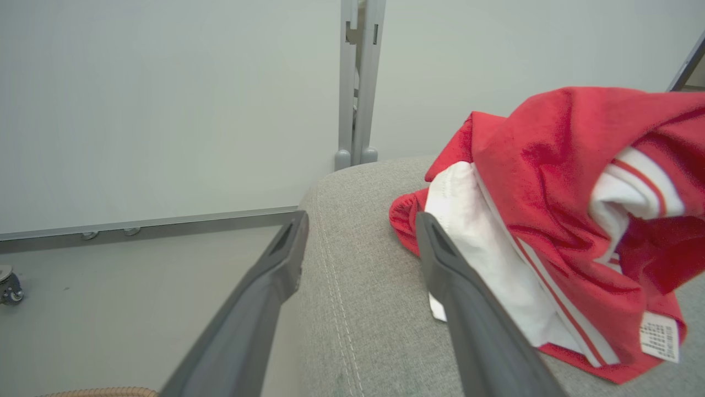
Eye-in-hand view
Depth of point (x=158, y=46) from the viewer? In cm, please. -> 46.2 cm
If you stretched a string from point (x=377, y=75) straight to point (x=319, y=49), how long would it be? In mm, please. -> 131 mm
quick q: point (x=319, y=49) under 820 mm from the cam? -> yes
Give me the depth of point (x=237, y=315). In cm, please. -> 6.6 cm
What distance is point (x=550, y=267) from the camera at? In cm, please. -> 15.1 cm
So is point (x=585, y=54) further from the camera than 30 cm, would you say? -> yes
